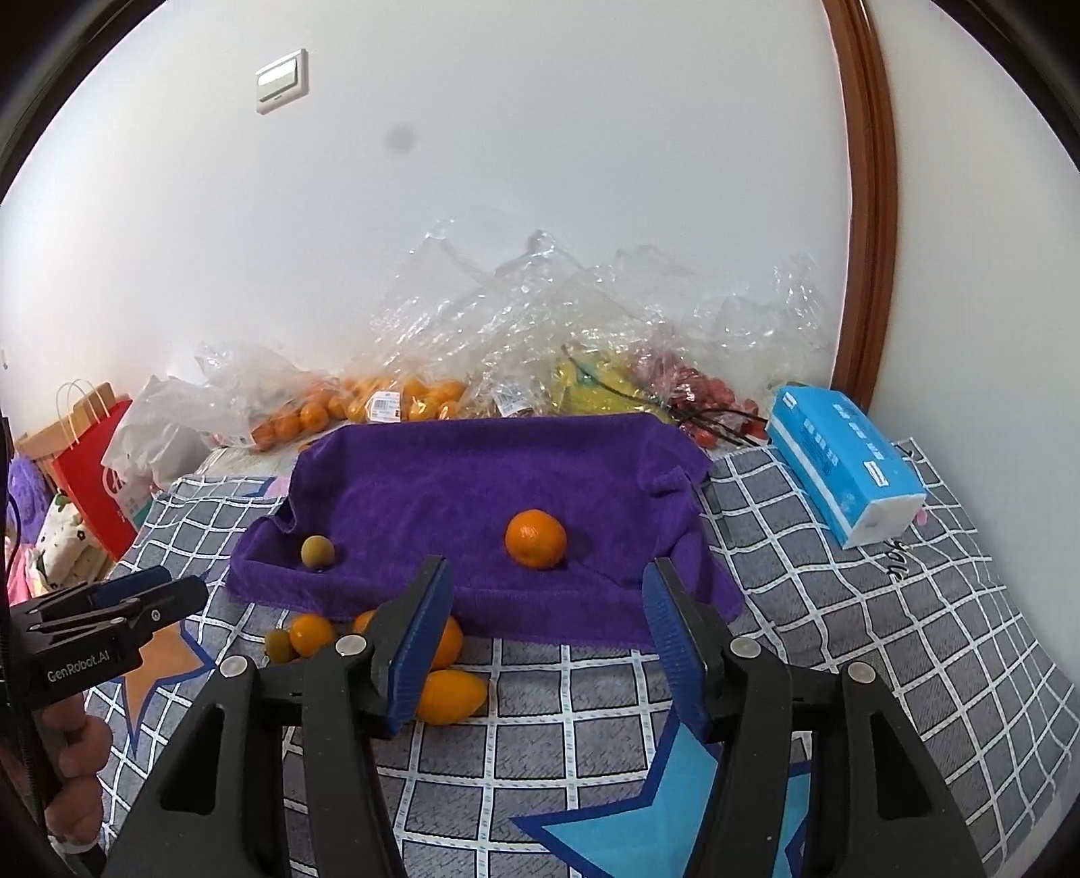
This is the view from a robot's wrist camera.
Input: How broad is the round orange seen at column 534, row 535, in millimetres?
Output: ~41 mm
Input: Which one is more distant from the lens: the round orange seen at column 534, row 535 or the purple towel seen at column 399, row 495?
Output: The purple towel
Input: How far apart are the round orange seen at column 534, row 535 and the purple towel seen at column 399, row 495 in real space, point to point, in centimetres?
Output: ~16.1 cm
